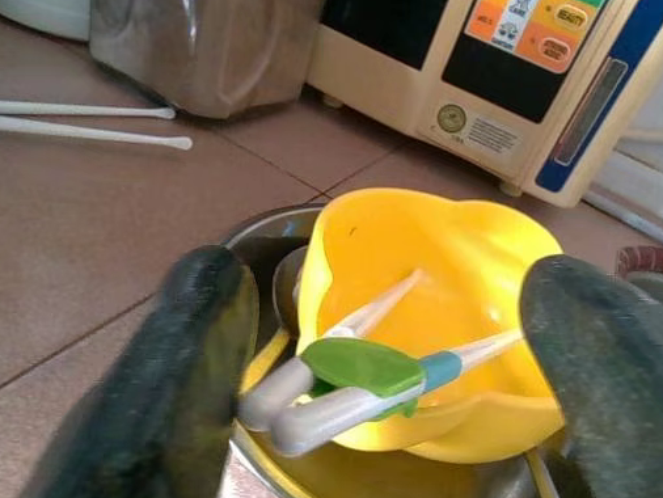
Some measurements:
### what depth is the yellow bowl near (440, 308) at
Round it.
22 cm

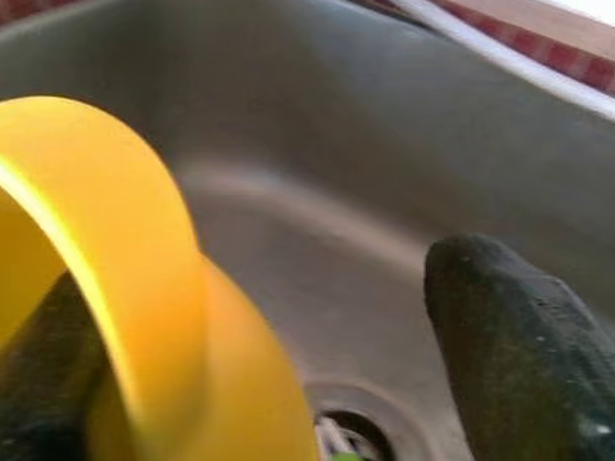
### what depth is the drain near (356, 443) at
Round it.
29 cm

